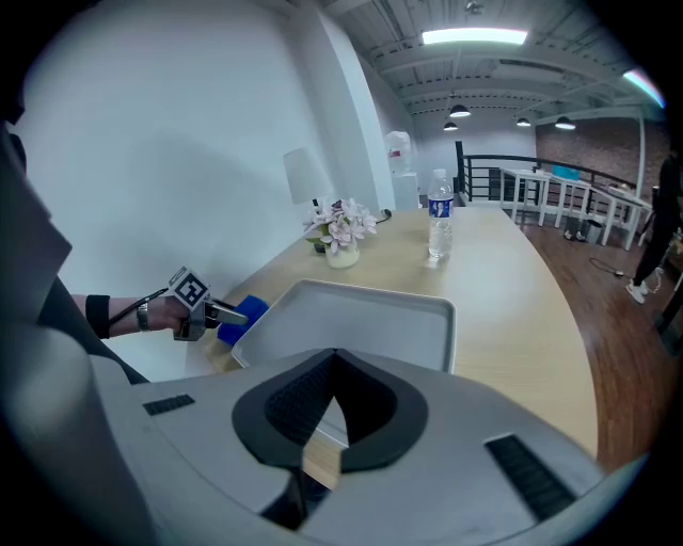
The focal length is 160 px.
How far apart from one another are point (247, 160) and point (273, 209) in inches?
10.46

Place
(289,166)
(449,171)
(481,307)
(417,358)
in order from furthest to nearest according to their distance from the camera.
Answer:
(449,171), (289,166), (481,307), (417,358)

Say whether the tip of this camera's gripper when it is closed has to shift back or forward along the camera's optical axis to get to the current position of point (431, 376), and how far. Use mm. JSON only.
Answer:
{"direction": "back", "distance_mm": 43}

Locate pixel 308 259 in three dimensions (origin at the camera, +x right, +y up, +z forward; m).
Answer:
(-0.114, 0.042, 0.631)

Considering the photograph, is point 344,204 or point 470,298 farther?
point 344,204

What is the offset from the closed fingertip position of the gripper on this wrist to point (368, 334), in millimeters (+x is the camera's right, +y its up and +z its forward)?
(62, -61, 167)

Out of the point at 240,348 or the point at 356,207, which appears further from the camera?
the point at 356,207

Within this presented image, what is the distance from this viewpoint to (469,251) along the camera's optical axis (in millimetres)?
392

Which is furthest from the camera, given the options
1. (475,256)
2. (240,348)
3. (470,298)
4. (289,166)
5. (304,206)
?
(304,206)

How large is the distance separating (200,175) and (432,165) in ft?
18.656

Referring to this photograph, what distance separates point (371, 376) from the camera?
6.9 cm

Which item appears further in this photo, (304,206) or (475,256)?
(304,206)

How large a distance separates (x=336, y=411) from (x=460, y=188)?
16.274 ft

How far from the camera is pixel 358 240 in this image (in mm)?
653

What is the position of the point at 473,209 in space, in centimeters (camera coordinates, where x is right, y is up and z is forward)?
(65.3, 29.3, 61.5)

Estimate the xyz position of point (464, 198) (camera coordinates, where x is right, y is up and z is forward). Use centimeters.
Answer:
(282.3, 159.2, 286.8)

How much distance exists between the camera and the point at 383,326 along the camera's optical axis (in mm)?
276

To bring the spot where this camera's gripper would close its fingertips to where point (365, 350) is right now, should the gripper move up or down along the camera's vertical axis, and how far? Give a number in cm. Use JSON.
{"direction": "down", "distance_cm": 8.0}

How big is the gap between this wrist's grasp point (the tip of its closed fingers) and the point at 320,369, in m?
0.023

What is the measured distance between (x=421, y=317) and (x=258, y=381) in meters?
0.279

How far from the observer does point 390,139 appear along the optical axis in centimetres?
140.0

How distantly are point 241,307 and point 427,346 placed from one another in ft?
1.385

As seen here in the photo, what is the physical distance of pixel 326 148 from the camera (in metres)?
1.010

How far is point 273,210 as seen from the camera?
750 millimetres

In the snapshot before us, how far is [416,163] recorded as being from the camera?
13.821 feet

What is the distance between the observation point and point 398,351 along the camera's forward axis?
0.230 meters

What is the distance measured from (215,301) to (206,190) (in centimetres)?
45.1
